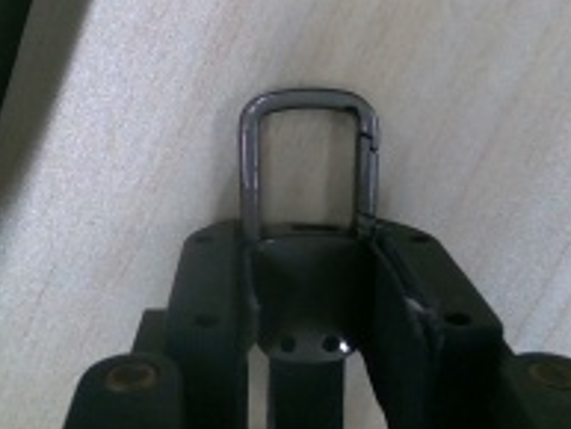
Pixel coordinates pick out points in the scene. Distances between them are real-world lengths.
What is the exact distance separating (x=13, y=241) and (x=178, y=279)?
0.04 metres

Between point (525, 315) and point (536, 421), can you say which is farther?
point (525, 315)

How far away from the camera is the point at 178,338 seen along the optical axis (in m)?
0.07

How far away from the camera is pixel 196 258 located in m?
0.08

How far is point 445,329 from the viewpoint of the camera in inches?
2.74

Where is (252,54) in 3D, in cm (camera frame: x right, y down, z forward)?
(-0.5, -2.5, 10.0)

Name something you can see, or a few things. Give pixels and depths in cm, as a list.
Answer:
- metal clasp [309,158]: 10.4 cm

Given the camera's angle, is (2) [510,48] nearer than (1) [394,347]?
No

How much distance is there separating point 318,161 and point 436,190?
0.02 m

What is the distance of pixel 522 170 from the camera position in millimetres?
107

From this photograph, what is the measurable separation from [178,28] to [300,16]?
0.061ft

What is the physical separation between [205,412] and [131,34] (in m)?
0.06

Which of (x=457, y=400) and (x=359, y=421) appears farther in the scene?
(x=359, y=421)

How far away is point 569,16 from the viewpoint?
0.332ft

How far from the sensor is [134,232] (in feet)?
0.35

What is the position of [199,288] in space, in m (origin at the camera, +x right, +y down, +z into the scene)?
(-0.010, 0.009, 0.077)

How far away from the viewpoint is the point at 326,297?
8.8cm

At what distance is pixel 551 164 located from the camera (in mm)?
107
